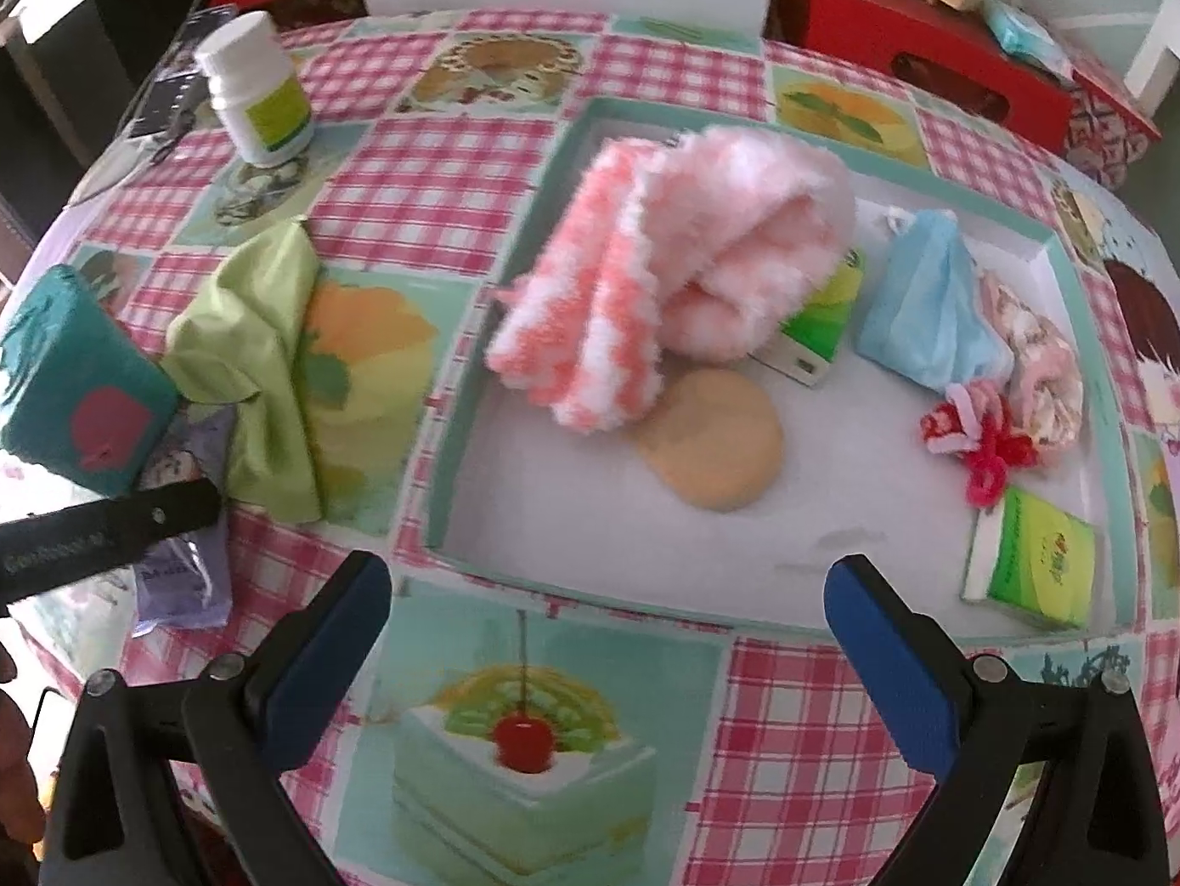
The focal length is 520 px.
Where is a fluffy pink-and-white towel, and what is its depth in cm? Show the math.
Location: (690, 249)
Edge pixels: (572, 200), (767, 338)
Size in pixels = √((767 - 572)² + (338 - 200)²) = 239 px
Actual size ≈ 7.6 cm
Distance = focal length × actual size / size in pixels = 520 × 7.6 / 239 = 16.5 cm
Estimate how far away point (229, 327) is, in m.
0.198
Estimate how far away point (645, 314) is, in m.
0.150
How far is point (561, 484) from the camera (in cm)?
18.1
